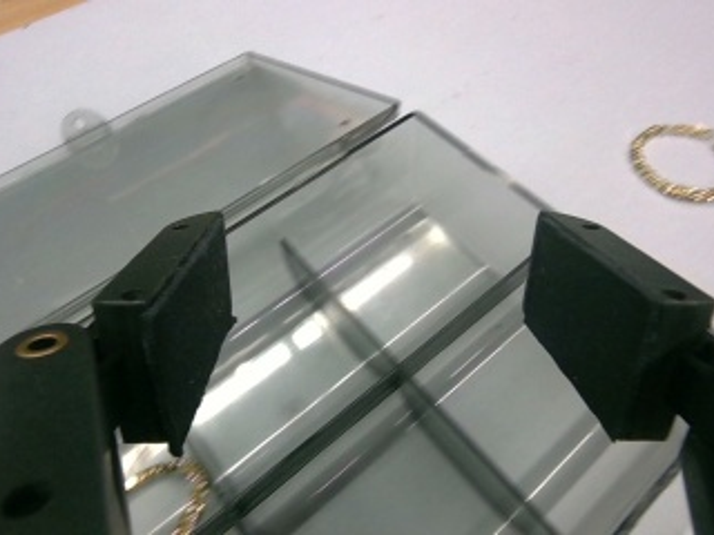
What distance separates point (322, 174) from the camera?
0.699ft

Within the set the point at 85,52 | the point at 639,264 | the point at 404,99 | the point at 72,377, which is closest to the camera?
the point at 72,377

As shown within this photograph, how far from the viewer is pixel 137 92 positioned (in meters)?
0.252

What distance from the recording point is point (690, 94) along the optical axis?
23.5cm

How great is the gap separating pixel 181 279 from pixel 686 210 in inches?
8.02

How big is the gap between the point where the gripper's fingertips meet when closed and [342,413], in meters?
0.059

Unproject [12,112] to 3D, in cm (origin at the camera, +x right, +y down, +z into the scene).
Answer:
(-18.2, -8.2, 24.8)

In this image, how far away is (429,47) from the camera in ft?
0.860

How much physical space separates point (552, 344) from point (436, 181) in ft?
0.401

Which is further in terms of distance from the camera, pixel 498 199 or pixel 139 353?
pixel 498 199

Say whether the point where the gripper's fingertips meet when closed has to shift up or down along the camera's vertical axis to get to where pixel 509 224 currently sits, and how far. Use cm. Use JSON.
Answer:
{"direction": "up", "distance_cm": 2.4}

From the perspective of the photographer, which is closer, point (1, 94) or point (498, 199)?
point (498, 199)

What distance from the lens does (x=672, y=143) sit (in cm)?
21.9

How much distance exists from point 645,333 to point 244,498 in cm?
12.1

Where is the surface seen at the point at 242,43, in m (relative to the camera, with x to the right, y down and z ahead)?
(-0.065, -0.128, 0.272)

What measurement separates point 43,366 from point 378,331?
0.122 meters

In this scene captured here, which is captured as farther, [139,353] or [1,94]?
[1,94]

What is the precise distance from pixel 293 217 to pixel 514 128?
0.113 meters

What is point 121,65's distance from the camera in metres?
0.265

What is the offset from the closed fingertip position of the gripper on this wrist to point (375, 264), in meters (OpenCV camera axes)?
(0.000, -0.008, 0.077)

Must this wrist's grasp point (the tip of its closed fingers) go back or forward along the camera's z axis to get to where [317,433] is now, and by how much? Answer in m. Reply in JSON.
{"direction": "forward", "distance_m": 0.038}

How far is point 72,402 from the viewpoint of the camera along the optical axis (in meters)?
0.058

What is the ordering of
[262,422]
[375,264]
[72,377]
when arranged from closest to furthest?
[72,377] < [262,422] < [375,264]

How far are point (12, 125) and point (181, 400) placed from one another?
0.785ft

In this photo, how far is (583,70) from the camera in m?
0.248

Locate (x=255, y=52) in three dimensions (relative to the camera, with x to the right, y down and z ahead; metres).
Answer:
(-0.057, -0.120, 0.267)

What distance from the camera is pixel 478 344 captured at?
0.557ft
